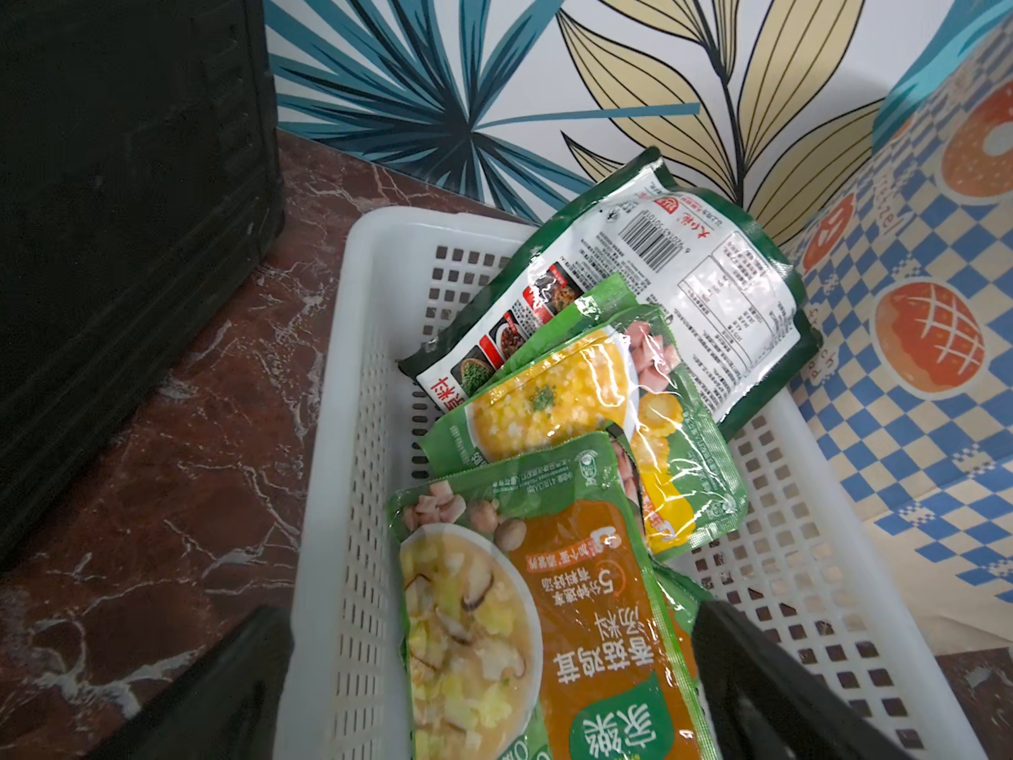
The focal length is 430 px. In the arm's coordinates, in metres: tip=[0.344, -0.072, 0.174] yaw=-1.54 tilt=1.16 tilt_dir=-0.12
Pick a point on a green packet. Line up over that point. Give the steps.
Green packet: at (544, 660)
Where the gripper would land: (388, 681)
Offset right in the image ~ 0.059 m
Offset up in the image ~ 0.005 m
Image right, in the arm's axes = (cos(yaw), sin(yaw)) = (cos(-1.54), sin(-1.54)) = (0.031, -1.000)
Image up, in the arm's axes = (-sin(yaw), cos(yaw)) = (1.000, 0.031)
Move = offset right * image right + offset up * image up = 0.059 * (0.031, -1.000) + 0.005 * (1.000, 0.031) = (0.007, -0.059) m
Goal = tip + move = (0.344, -0.072) + (0.007, -0.059) = (0.351, -0.131) m
Distance to move = sqrt(0.007**2 + (-0.059)**2) = 0.059 m
Lined up before the move (within 0.02 m)? 0.059 >= 0.02, so no
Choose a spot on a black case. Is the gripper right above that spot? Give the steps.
Black case: at (84, 212)
Where the gripper would land: (388, 681)
Offset right in the image ~ -0.157 m
Offset up in the image ~ 0.135 m
Image right, in the arm's axes = (cos(yaw), sin(yaw)) = (cos(-1.54), sin(-1.54)) = (0.031, -1.000)
Image up, in the arm's axes = (-sin(yaw), cos(yaw)) = (1.000, 0.031)
Move = offset right * image right + offset up * image up = -0.157 * (0.031, -1.000) + 0.135 * (1.000, 0.031) = (0.130, 0.161) m
Goal = tip + move = (0.344, -0.072) + (0.130, 0.161) = (0.474, 0.089) m
Distance to move = sqrt(0.130**2 + 0.161**2) = 0.207 m
Lined up (within 0.02 m)? 0.207 >= 0.02, so no
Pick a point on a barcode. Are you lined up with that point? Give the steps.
Barcode: at (654, 244)
Where the gripper would land: (388, 681)
Offset right in the image ~ 0.106 m
Offset up in the image ~ 0.194 m
Image right, in the arm's axes = (cos(yaw), sin(yaw)) = (cos(-1.54), sin(-1.54)) = (0.031, -1.000)
Image up, in the arm's axes = (-sin(yaw), cos(yaw)) = (1.000, 0.031)
Move = offset right * image right + offset up * image up = 0.106 * (0.031, -1.000) + 0.194 * (1.000, 0.031) = (0.197, -0.100) m
Goal = tip + move = (0.344, -0.072) + (0.197, -0.100) = (0.541, -0.172) m
Distance to move = sqrt(0.197**2 + (-0.100)**2) = 0.221 m
Lined up (within 0.02 m)? 0.221 >= 0.02, so no
